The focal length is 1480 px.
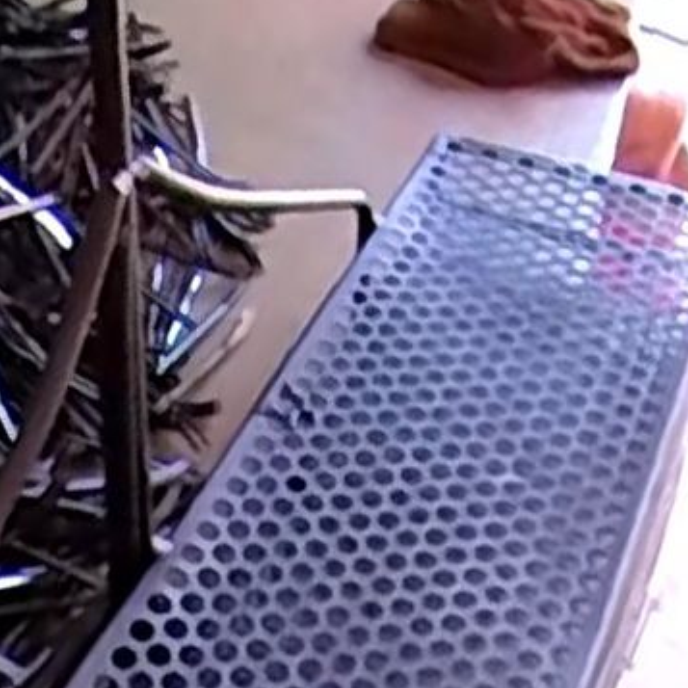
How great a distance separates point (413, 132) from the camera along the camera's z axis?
0.844 metres

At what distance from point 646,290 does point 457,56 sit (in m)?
0.302

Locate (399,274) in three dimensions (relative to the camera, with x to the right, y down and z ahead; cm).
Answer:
(2.3, -2.9, 61.6)

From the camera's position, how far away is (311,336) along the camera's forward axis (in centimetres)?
58.3

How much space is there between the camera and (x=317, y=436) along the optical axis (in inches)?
21.55

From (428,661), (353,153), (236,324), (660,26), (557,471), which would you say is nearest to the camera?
(428,661)

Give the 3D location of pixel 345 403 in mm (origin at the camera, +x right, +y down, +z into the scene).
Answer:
(0, 22, 562)

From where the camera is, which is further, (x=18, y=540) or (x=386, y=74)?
(x=386, y=74)

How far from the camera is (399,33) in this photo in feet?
2.866

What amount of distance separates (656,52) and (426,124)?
0.389 meters

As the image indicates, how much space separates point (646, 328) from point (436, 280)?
8.5 cm

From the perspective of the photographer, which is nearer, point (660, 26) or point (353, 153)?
point (353, 153)

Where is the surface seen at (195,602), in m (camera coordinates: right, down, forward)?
(-0.048, 0.082, 0.486)

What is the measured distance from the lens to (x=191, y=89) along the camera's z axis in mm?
838

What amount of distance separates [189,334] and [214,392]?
4.8 centimetres

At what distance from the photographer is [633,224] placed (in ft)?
2.108

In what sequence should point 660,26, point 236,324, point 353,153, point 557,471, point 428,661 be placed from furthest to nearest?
point 660,26, point 353,153, point 236,324, point 557,471, point 428,661

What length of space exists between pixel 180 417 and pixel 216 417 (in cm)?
1.6

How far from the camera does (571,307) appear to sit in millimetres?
597

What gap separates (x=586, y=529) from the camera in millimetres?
529

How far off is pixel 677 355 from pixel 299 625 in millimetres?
201

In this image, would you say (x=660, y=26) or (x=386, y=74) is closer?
(x=386, y=74)

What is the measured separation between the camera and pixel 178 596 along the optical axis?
48.6cm
